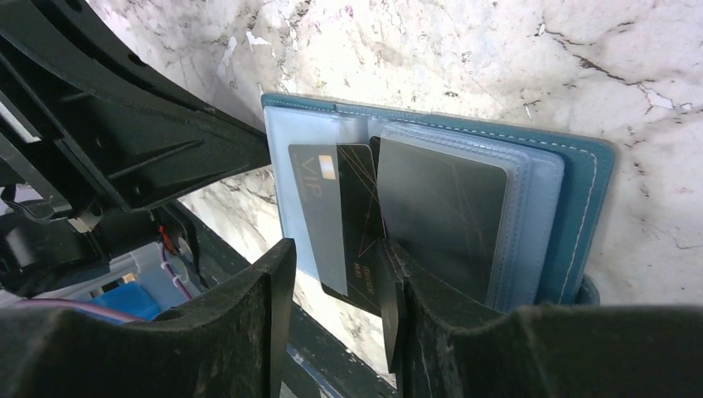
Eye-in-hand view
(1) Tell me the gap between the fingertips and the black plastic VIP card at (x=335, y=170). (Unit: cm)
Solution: Approximately 3.3 centimetres.
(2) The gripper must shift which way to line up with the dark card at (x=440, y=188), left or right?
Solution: Right.
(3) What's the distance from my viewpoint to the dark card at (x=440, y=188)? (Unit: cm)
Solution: Approximately 12.2 centimetres.
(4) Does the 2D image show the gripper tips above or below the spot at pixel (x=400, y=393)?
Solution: Above.
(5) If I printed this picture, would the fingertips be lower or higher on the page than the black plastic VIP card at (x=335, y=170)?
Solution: Lower.
